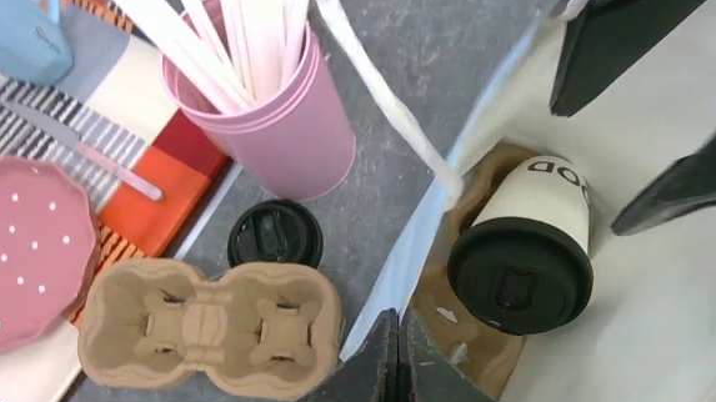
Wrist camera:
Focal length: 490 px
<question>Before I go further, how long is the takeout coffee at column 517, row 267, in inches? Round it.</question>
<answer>4 inches</answer>
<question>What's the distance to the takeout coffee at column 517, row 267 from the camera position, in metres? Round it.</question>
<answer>0.28 metres</answer>
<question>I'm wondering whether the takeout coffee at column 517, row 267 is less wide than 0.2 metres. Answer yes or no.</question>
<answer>yes</answer>
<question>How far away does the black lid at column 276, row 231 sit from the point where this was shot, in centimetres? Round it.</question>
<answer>45 centimetres</answer>
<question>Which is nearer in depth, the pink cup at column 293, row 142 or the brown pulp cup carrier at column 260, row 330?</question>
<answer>the pink cup</answer>
